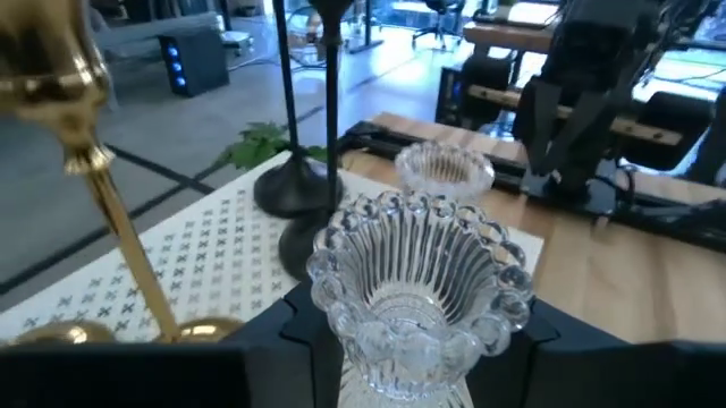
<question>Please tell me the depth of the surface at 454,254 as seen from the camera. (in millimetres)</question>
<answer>about 93 millimetres</answer>
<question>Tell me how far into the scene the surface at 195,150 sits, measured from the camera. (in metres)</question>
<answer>about 2.625 metres</answer>
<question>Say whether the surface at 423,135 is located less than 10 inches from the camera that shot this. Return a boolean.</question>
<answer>false</answer>
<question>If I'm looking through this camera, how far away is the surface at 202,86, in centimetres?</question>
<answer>about 354.1 centimetres</answer>
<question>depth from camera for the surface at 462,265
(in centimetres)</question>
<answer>about 9.1 centimetres</answer>
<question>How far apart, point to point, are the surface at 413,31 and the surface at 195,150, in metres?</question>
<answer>about 3.437 metres</answer>
